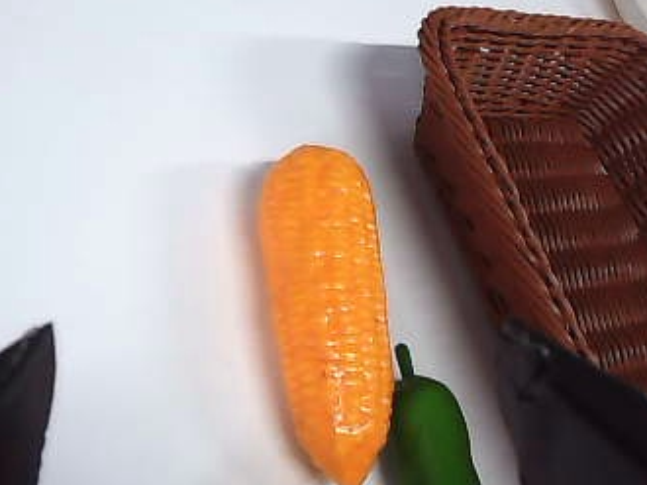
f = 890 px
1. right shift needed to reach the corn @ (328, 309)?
yes
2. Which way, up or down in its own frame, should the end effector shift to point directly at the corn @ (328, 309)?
down
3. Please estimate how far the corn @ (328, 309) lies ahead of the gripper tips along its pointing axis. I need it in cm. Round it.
17
